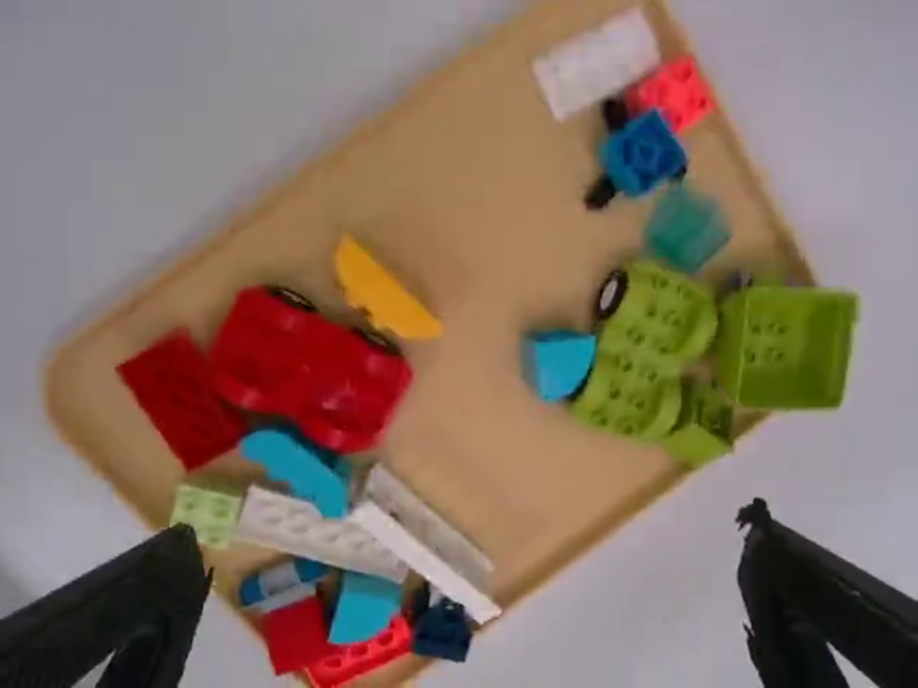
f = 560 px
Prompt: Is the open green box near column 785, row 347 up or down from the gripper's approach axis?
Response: down

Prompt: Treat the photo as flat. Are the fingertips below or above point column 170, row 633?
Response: above

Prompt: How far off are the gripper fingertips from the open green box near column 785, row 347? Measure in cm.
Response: about 27.5 cm

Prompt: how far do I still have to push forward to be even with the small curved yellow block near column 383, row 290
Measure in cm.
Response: about 18.5 cm

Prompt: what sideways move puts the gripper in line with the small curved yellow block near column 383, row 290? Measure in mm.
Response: left: 43 mm

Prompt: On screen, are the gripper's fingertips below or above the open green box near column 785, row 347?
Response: below

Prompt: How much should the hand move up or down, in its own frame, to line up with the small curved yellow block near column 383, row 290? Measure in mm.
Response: down: 21 mm

